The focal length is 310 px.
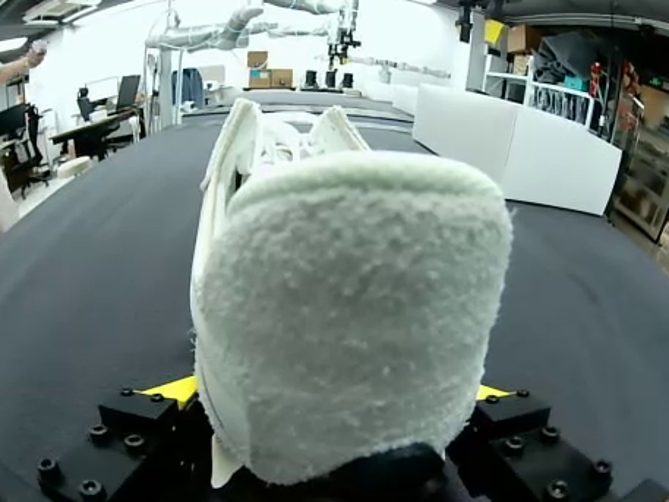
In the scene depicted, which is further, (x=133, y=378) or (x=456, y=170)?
(x=133, y=378)

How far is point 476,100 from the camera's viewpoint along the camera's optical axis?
0.414 m

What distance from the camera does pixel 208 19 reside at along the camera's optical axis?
1.302 meters

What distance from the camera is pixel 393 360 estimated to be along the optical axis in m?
0.052

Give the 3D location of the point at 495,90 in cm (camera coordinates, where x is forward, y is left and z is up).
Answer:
(389.1, -254.1, 256.3)

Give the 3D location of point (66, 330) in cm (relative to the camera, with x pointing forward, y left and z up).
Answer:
(13.2, 16.6, -4.7)

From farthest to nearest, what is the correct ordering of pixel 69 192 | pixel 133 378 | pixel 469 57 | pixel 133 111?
pixel 469 57
pixel 133 111
pixel 69 192
pixel 133 378

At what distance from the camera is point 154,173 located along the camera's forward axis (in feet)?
1.240

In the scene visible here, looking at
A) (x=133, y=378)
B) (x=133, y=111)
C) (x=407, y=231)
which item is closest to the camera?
(x=407, y=231)

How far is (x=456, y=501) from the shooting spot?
0.084 meters

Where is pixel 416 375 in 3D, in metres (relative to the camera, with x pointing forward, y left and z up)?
(0.053, -0.016, -0.023)

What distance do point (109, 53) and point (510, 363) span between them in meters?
5.415

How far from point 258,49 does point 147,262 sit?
14.020 feet

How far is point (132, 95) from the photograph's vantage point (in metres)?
1.631

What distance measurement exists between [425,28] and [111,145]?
5005mm

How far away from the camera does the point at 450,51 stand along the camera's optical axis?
3670 millimetres

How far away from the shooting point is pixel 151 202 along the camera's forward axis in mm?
290

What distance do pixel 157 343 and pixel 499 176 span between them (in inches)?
17.22

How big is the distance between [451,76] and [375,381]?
4570 millimetres

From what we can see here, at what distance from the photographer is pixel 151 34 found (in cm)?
120.3

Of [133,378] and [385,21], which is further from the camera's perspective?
[385,21]

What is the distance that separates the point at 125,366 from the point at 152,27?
1.988 meters

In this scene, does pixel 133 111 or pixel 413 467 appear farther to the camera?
pixel 133 111
